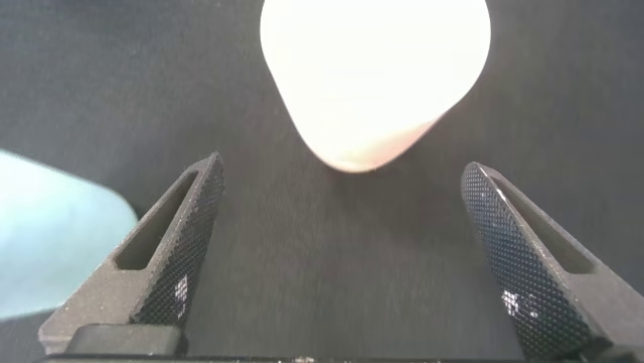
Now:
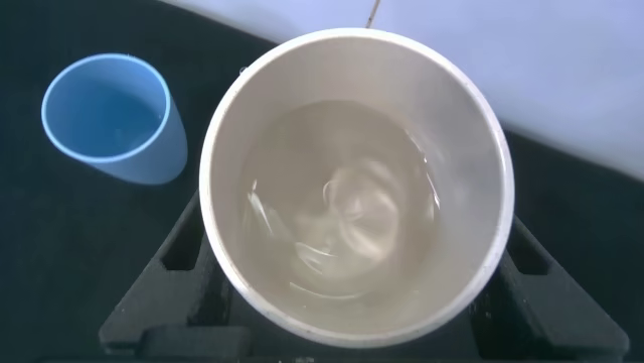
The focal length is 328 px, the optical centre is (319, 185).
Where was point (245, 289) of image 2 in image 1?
moved
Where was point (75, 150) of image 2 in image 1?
out of view
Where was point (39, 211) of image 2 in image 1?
out of view
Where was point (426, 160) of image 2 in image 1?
out of view
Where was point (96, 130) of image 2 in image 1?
out of view
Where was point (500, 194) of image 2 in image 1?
moved
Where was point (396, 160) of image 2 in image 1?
out of view
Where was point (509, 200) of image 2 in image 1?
moved
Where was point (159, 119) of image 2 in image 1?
out of view
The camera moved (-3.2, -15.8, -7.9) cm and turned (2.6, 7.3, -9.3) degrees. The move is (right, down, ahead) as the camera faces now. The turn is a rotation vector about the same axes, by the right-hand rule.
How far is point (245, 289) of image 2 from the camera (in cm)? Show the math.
Same point in image 1: it moved, so can't triangulate
Depth ≈ 6.6 cm
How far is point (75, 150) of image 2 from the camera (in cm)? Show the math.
Same point in image 1: out of view, so can't triangulate
Depth ≈ 22.1 cm
